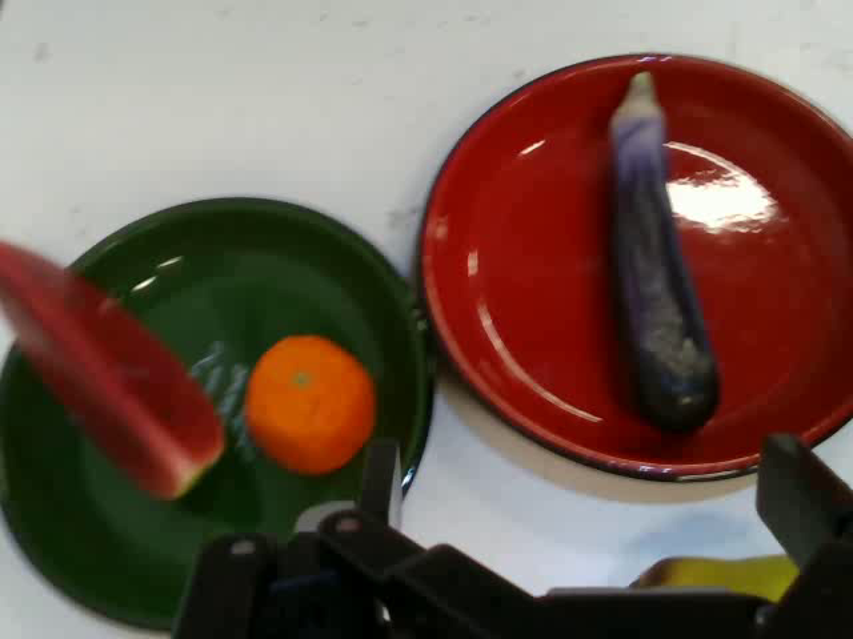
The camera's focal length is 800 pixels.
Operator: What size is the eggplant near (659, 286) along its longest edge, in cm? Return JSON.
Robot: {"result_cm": 17.7}
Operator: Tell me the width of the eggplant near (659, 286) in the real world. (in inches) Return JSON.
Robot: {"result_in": 1.4}
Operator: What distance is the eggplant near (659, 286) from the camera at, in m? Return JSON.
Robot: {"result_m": 0.396}
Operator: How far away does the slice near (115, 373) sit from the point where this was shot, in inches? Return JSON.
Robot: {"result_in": 14.5}
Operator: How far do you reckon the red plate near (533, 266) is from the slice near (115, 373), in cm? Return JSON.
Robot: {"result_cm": 22.2}
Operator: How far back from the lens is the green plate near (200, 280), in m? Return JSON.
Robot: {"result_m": 0.457}
